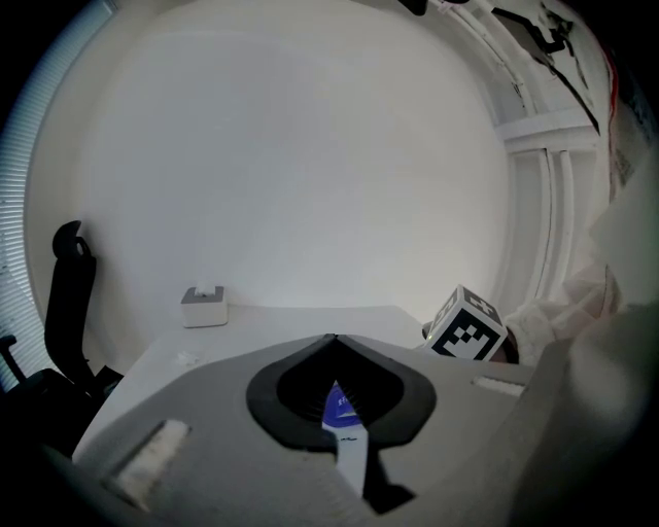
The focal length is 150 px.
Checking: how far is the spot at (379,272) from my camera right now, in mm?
572 mm

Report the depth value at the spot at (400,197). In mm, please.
526 mm

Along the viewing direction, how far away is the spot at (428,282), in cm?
65.4 cm

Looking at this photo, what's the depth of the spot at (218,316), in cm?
35.2 cm

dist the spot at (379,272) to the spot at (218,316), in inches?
21.4 in

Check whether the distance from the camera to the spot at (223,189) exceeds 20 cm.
yes

